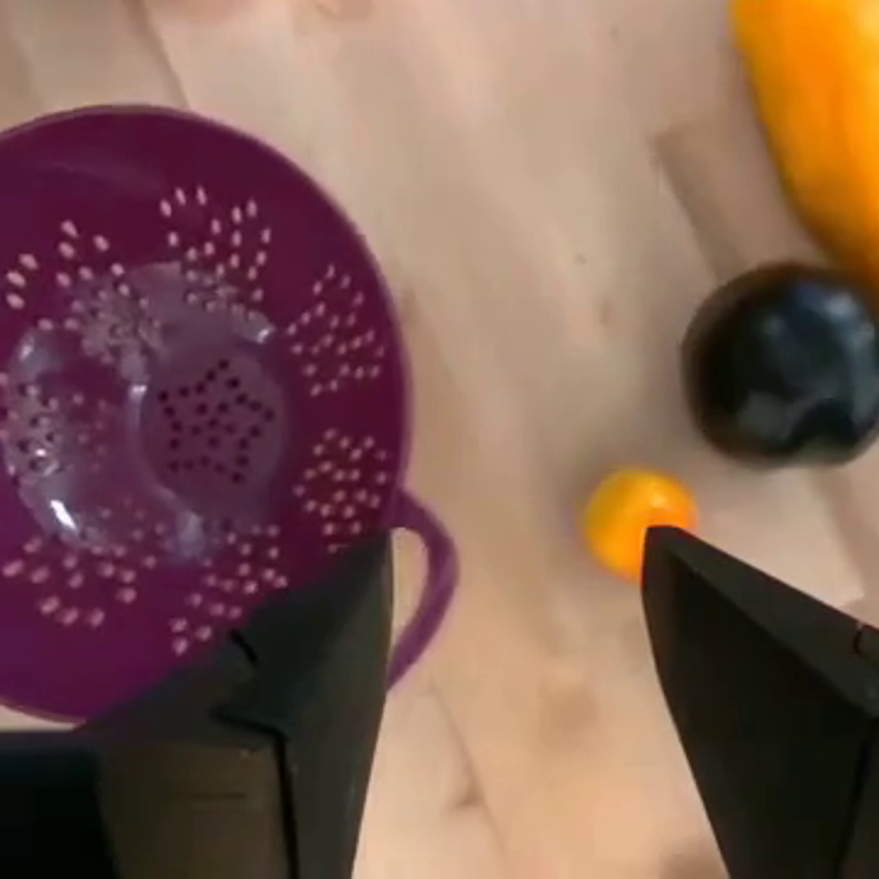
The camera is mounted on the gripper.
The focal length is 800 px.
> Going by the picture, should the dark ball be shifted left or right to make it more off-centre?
right
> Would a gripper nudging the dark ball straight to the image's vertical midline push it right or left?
left
